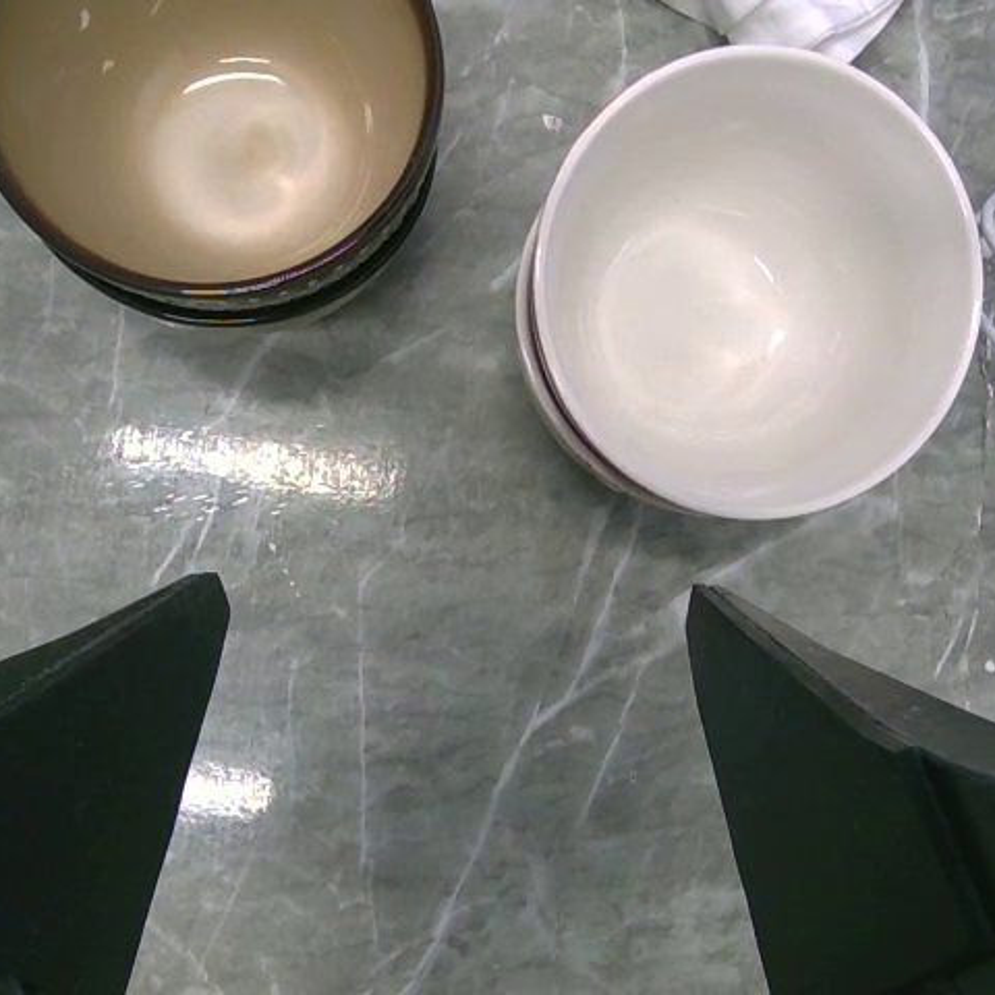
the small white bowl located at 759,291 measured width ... 4.5 in
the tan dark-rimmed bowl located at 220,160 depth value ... 9.4 in
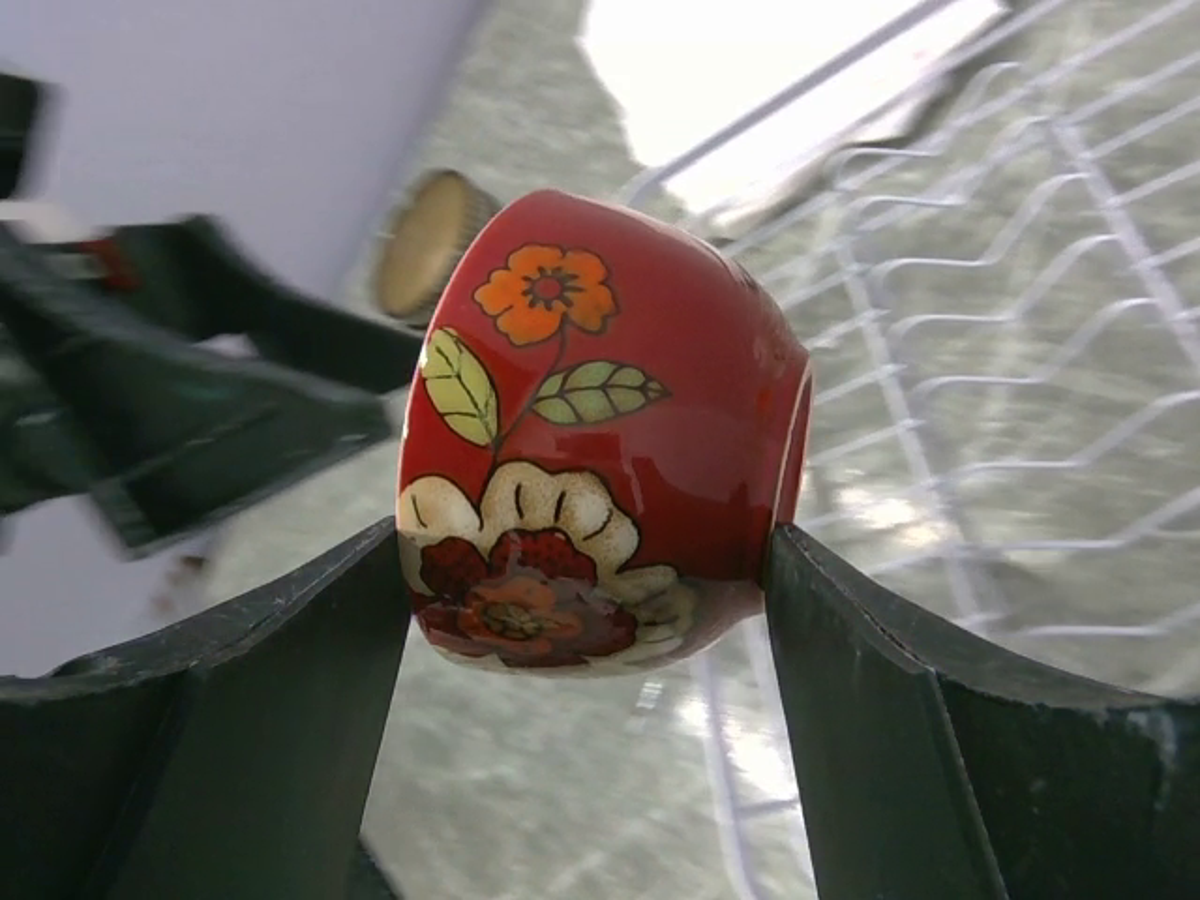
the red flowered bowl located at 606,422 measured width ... 3.0 in
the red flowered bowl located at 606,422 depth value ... 5.0 in
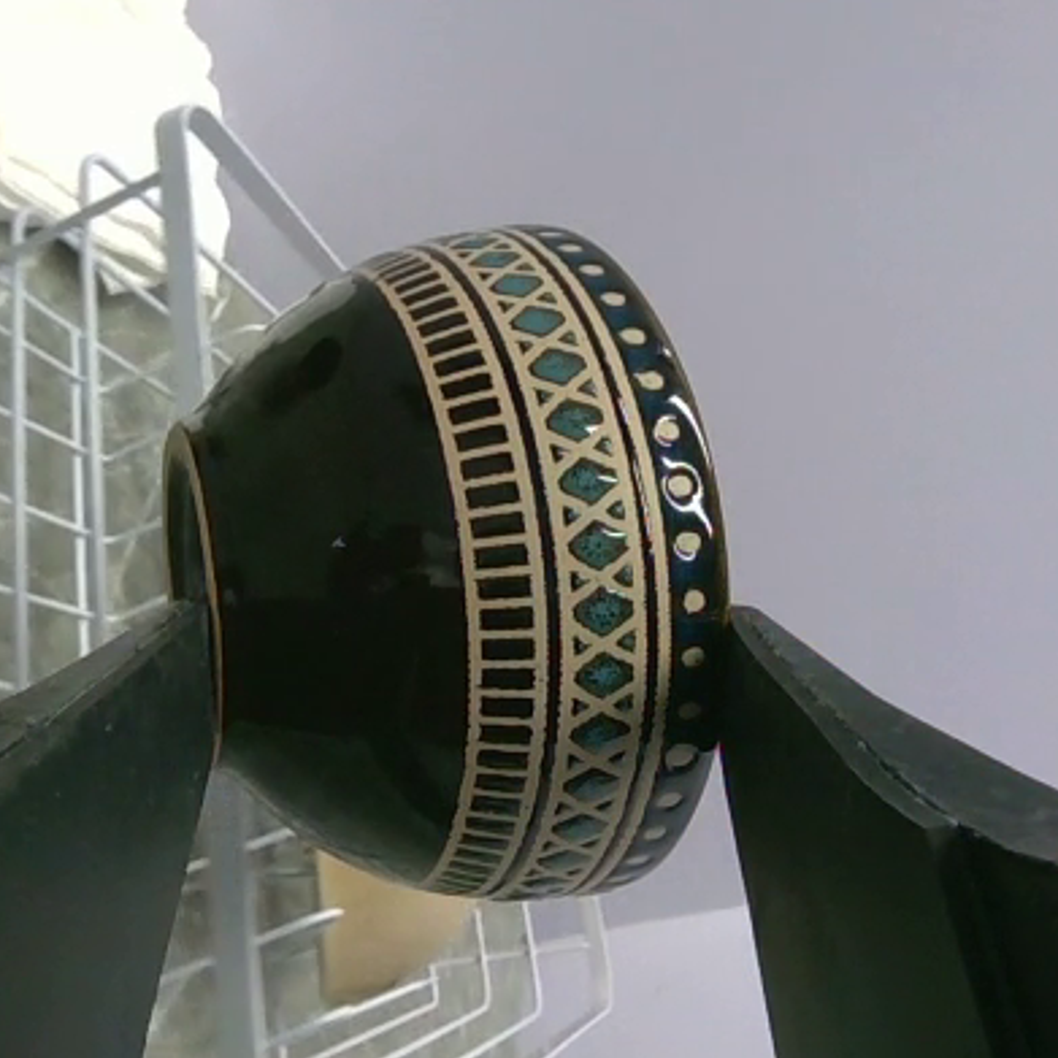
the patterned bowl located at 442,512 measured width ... 2.7 in
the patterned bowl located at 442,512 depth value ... 5.1 in
